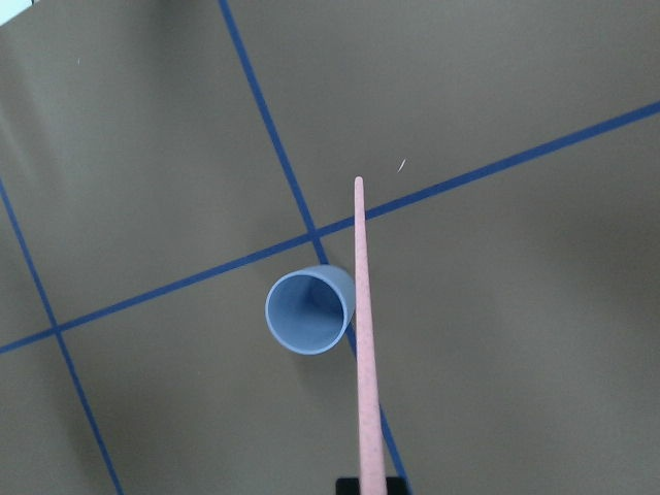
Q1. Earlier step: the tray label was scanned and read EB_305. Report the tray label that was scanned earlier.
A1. The tray label scanned earlier was EB_305.

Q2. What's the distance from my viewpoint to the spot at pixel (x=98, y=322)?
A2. 63.3 cm

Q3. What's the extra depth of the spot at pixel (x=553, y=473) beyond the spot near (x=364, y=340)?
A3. 30.0 cm

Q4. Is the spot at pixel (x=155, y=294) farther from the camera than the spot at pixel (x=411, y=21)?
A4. yes

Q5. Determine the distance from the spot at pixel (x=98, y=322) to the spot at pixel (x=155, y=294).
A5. 10.0 cm

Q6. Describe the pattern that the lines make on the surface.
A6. A grid of blue lines

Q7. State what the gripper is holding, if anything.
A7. The gripper appears to be holding a long, thin pink stick.

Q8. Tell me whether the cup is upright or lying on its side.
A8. The cup appears to be standing upright with its open end facing up.

